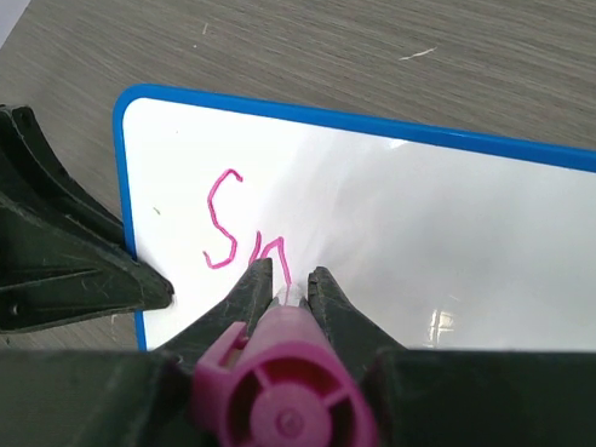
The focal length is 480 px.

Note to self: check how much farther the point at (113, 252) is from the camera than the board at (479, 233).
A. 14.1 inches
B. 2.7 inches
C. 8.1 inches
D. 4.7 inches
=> B
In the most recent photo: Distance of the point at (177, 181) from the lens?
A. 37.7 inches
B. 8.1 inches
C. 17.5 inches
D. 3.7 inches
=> B
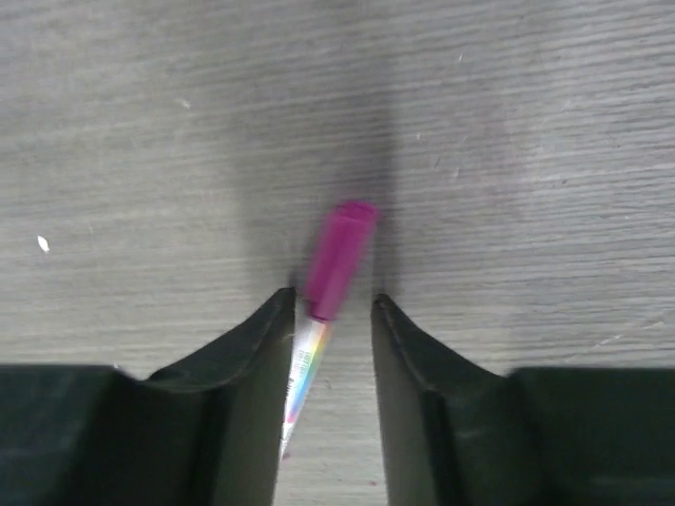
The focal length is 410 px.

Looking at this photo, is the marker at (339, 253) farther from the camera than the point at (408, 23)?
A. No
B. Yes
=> B
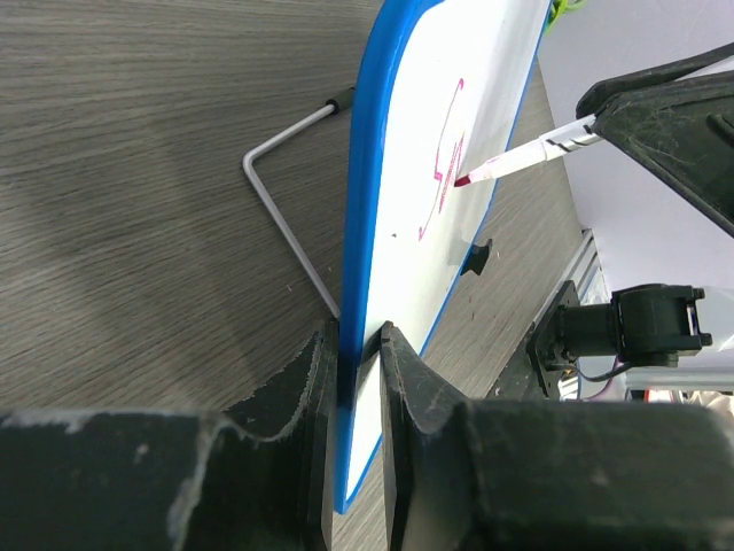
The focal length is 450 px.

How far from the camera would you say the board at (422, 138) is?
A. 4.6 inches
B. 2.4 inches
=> A
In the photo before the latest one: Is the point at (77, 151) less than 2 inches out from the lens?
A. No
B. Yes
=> A
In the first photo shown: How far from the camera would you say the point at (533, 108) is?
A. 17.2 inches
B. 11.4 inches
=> B
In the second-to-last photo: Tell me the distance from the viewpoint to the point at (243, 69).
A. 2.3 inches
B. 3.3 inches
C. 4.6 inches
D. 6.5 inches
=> C
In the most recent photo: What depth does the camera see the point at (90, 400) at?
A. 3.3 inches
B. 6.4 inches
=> B
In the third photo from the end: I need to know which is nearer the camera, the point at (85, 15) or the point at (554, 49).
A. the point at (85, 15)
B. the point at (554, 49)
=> B
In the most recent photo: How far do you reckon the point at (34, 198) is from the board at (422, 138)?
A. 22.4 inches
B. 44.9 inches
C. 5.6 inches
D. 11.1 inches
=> C
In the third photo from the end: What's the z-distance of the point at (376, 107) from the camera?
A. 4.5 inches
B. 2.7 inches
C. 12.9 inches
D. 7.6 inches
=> C
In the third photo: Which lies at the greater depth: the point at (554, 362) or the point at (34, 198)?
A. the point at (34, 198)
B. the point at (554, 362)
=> B
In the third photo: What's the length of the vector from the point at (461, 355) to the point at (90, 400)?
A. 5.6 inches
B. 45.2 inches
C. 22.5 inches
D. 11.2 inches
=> D
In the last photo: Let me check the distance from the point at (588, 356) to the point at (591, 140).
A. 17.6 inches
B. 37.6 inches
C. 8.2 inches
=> A
